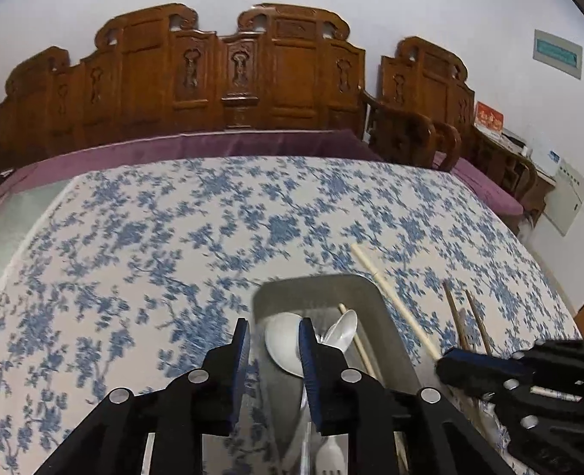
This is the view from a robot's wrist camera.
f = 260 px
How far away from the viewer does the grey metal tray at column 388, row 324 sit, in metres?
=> 0.218 m from the camera.
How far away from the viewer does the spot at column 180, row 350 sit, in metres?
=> 0.220 m from the camera.
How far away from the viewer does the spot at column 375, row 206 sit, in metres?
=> 0.467 m from the camera.
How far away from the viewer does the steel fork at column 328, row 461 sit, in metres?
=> 0.154 m from the camera.
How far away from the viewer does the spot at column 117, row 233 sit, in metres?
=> 0.336 m from the camera.
